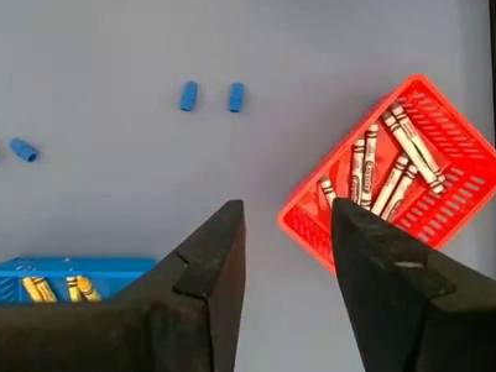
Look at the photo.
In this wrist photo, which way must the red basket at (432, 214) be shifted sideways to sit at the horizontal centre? Left
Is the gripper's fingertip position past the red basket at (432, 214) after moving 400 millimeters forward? Yes
